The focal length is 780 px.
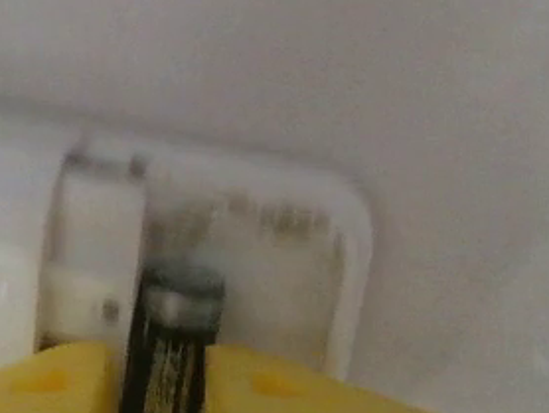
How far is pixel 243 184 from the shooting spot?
0.10 metres

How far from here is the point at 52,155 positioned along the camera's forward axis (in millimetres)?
85

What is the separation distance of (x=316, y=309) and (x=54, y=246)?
0.109ft

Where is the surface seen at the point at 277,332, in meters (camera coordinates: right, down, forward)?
(0.000, 0.015, 0.100)

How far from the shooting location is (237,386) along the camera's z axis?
0.269ft

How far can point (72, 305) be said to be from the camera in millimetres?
90

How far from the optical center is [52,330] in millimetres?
91

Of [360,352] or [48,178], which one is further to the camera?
[360,352]

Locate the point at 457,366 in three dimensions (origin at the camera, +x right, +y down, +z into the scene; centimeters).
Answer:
(2.2, 2.0, 10.5)

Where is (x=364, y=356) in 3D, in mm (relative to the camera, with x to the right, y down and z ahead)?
(11, 19, 106)

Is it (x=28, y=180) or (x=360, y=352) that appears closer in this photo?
(x=28, y=180)

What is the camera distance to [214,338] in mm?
91

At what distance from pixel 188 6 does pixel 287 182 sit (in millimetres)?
25

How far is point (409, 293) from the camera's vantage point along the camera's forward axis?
10.3cm

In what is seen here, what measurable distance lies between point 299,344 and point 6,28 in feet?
0.18

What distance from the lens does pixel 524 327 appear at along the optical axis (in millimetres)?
103

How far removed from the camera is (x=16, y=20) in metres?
0.09

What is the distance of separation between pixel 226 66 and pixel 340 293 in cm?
3.1

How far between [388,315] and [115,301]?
3.5 centimetres
